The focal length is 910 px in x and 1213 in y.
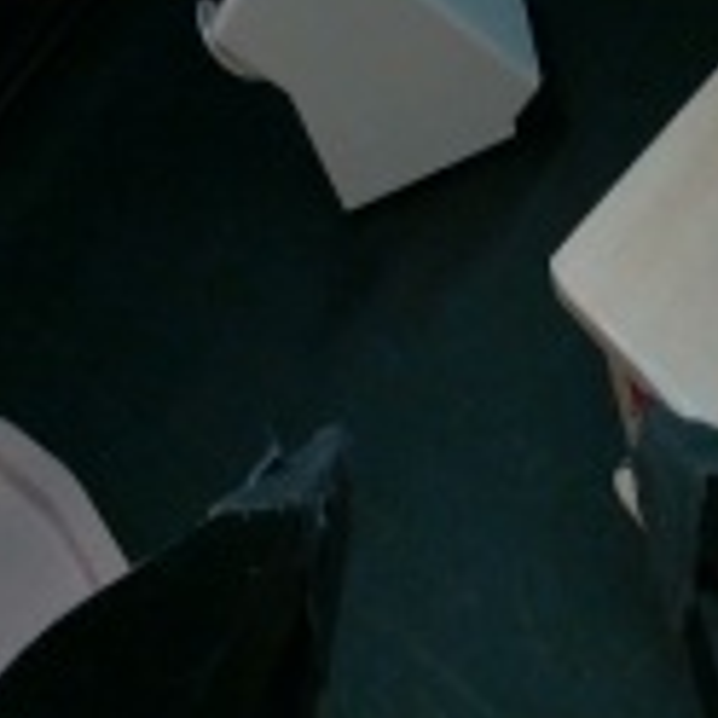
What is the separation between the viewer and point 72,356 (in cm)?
52.4

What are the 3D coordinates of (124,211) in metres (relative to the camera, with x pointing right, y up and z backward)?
(-0.140, 0.067, -0.562)

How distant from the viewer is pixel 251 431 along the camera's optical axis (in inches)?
17.00

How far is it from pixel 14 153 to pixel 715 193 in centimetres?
54.0

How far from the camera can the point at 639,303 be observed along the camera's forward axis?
0.238 meters

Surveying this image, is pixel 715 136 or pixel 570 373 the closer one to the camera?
pixel 715 136

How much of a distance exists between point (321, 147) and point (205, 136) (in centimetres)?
16.2

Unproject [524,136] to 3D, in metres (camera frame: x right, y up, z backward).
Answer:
(0.079, 0.080, -0.428)

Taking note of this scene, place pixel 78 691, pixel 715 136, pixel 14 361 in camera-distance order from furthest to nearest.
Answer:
pixel 14 361, pixel 715 136, pixel 78 691

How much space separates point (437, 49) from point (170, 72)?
0.273 m

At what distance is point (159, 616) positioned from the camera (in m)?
0.092

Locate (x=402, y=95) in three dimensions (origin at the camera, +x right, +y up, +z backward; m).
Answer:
(0.020, 0.087, -0.399)

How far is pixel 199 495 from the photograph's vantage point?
0.430 m

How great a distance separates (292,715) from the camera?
11.7 cm

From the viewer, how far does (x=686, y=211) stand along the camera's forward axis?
24.4cm

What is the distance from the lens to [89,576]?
0.439 meters

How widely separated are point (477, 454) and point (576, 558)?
0.185ft

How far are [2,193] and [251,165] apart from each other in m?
0.216

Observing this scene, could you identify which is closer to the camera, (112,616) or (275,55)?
(112,616)

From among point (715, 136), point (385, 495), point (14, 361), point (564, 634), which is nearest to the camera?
point (715, 136)

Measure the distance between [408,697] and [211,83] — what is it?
346 millimetres

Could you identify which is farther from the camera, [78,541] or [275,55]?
[78,541]

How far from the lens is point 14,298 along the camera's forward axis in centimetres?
57.6
